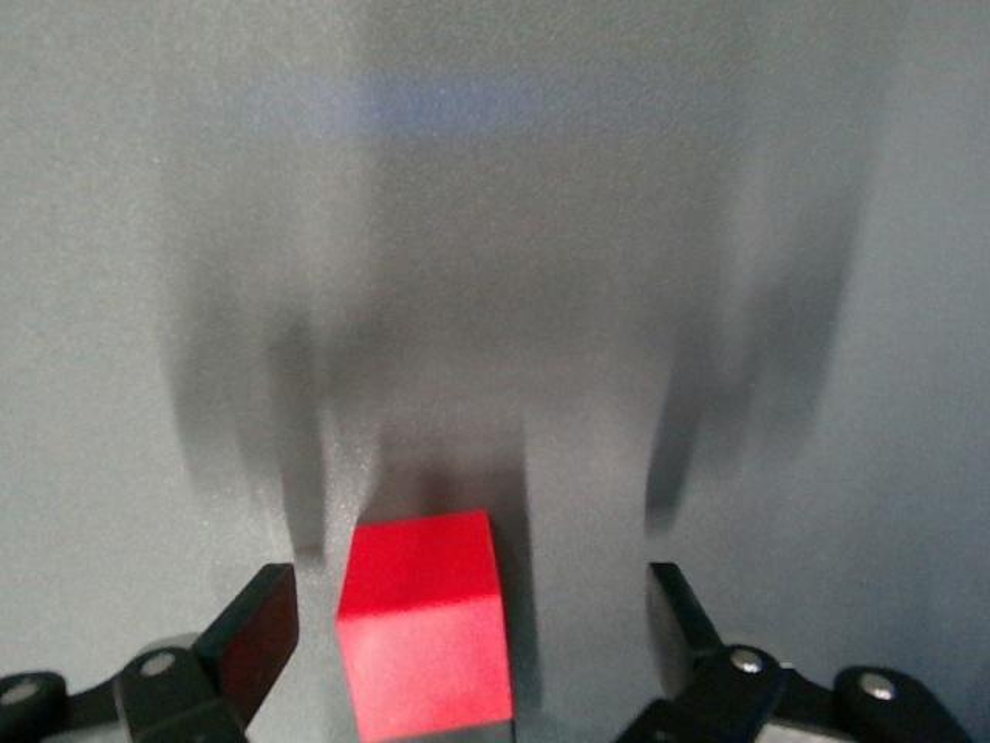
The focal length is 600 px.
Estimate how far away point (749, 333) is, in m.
0.146
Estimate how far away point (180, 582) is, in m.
0.152
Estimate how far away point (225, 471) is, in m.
0.143
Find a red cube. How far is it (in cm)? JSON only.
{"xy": [421, 615], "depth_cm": 12.3}
